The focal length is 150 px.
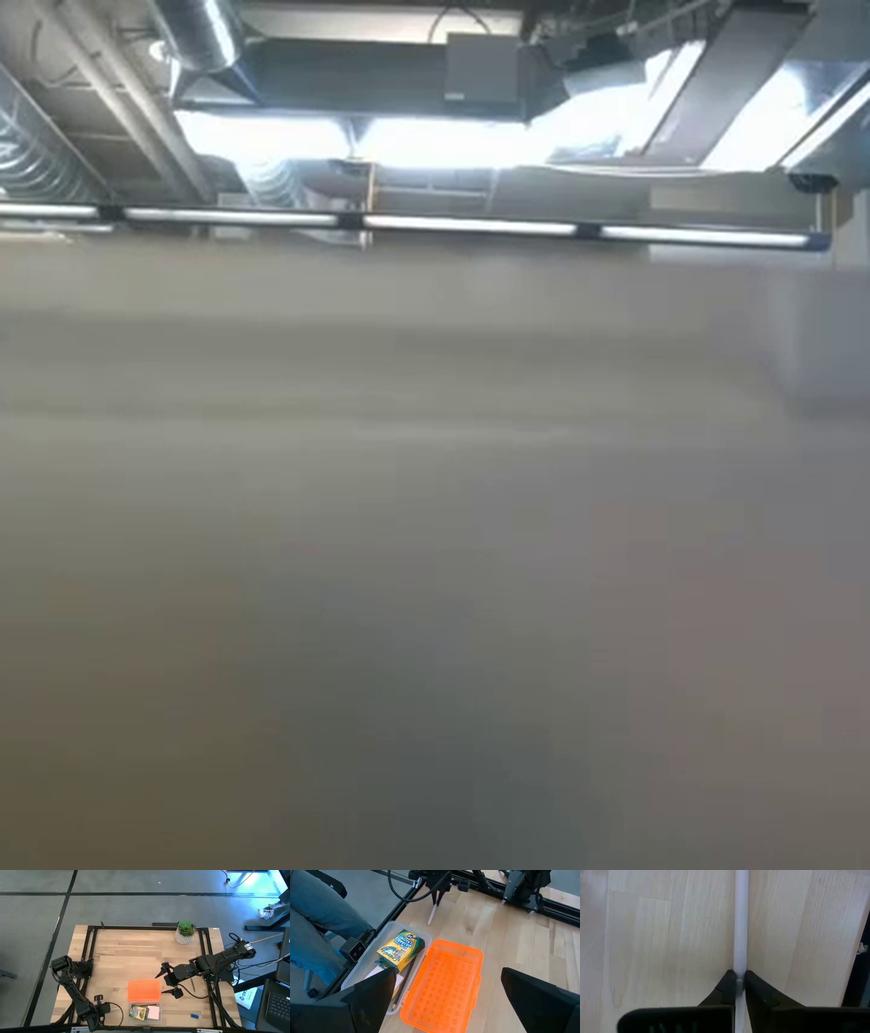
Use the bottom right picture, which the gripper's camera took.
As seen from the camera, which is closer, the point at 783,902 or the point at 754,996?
the point at 754,996

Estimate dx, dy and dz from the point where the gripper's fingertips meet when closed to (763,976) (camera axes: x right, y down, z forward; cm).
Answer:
(1.8, -0.1, 0.1)

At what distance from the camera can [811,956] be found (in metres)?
0.11

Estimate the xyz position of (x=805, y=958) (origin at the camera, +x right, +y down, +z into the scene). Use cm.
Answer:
(5.8, 0.4, 10.7)

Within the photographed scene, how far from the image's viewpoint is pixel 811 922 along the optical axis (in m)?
0.10

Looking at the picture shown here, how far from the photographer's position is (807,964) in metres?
0.11

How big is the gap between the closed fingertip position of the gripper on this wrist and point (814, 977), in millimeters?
56

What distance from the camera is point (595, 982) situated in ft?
0.39

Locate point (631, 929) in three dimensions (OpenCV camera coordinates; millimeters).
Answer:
(-71, -18, 109)

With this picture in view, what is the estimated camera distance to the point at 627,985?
0.12 metres

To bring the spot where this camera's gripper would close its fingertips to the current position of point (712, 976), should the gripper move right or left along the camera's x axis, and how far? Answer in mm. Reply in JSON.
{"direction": "left", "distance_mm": 21}

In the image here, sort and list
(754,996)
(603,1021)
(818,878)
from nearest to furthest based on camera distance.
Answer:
(754,996) → (818,878) → (603,1021)

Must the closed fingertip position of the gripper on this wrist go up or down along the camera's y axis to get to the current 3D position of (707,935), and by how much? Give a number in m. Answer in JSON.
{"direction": "up", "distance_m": 0.032}

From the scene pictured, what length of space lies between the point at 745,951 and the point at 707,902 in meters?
0.04

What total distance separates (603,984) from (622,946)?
37 millimetres

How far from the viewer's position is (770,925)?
0.10 m

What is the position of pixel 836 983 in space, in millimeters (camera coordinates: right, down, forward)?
(83, 23, 110)

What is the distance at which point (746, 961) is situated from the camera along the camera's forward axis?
106mm

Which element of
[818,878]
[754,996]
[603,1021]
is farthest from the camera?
[603,1021]

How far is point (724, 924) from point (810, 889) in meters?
0.06

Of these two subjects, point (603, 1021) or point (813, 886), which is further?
point (603, 1021)

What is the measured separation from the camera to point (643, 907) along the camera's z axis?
0.11 metres

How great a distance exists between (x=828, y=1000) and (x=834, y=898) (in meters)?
0.08

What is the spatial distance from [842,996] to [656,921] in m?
0.15

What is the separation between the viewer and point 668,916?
106 mm
